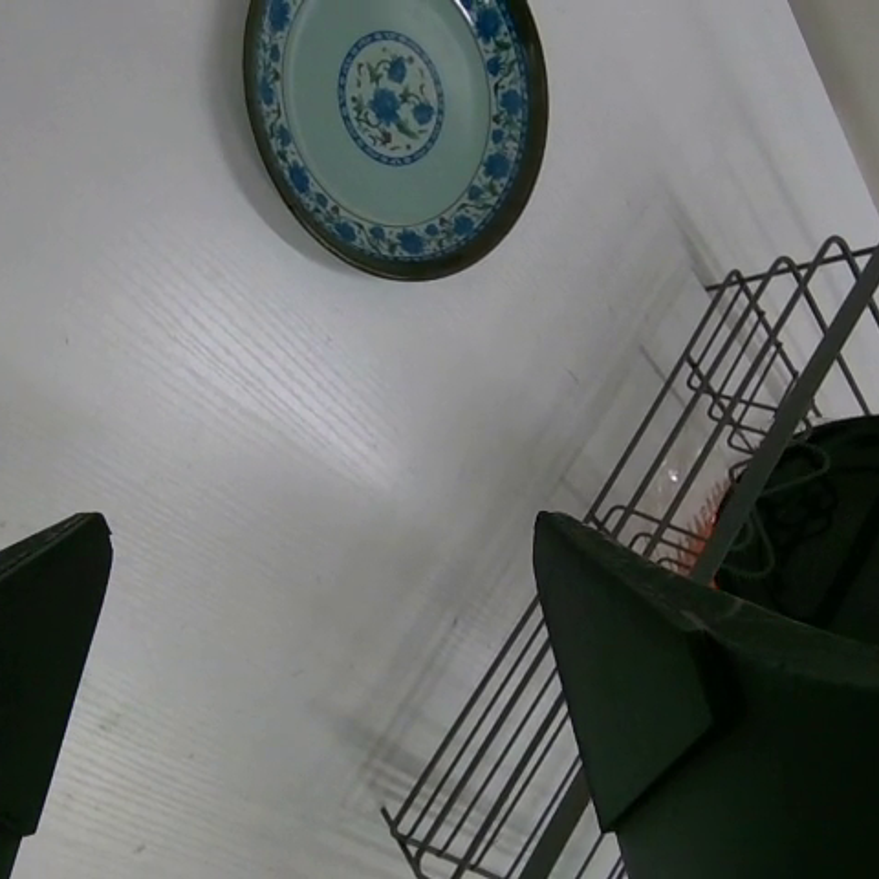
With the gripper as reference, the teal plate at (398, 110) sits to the right.
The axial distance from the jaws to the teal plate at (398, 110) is 224mm.
